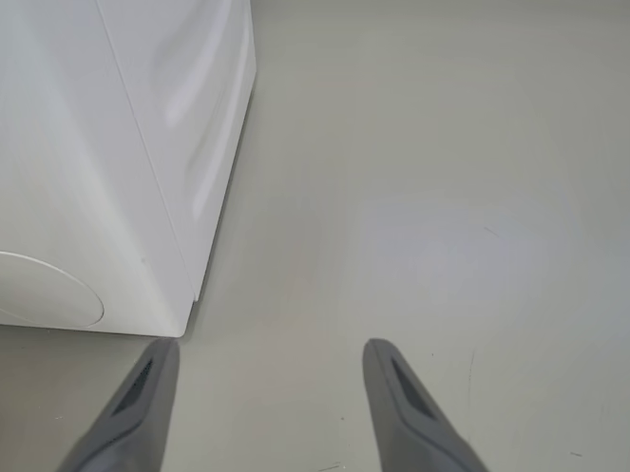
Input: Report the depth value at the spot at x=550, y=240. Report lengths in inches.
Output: around 17.7 inches
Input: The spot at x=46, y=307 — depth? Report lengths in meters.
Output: around 0.346 meters
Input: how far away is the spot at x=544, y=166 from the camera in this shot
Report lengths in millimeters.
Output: around 511 millimeters
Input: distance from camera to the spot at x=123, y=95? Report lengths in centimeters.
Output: around 24.3 centimeters
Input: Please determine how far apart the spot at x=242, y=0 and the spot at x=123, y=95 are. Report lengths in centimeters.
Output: around 31.9 centimeters
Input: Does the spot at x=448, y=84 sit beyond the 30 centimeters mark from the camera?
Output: yes
